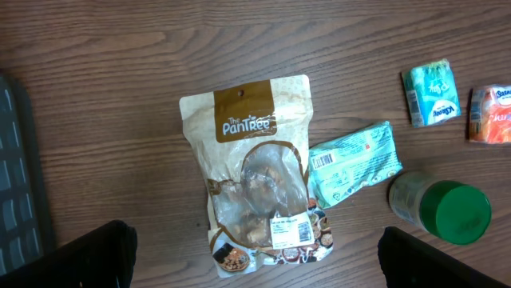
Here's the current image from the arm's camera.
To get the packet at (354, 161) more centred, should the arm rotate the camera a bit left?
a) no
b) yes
a
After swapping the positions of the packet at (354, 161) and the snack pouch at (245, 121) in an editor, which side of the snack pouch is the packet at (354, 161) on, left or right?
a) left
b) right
a
